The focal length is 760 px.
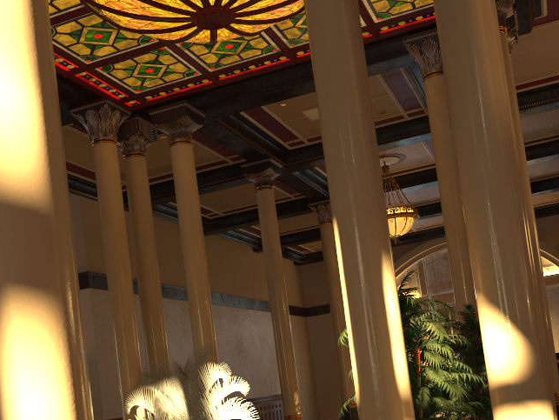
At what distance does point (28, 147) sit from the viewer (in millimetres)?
1570

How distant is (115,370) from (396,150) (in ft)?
24.7

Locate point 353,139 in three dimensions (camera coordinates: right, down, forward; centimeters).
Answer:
(46, -43, 487)

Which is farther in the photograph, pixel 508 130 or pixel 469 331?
pixel 469 331

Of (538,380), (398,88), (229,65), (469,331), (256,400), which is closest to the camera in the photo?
(538,380)

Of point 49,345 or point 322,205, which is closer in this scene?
point 49,345

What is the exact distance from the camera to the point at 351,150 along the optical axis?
485 centimetres

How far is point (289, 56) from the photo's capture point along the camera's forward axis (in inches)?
447

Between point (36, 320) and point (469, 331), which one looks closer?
point (36, 320)

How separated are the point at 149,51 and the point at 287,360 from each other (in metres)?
6.33

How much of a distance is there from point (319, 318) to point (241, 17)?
1959 cm

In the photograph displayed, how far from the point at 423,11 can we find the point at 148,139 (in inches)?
179

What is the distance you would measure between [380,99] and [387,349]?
9580 mm

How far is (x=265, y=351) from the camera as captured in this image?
2329 cm

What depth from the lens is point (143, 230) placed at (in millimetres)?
11849

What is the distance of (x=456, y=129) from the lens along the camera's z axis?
4692mm

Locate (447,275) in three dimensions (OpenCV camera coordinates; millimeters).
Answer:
(5844, 2245, 26071)

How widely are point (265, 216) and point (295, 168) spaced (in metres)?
1.51

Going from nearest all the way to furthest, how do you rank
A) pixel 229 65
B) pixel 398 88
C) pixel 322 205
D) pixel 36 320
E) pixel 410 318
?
pixel 36 320 < pixel 410 318 < pixel 229 65 < pixel 398 88 < pixel 322 205

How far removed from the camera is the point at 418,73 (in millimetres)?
11968

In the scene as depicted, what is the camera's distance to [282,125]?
563 inches

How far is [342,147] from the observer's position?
487 centimetres

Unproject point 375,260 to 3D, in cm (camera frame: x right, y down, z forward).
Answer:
(59, 31, 469)
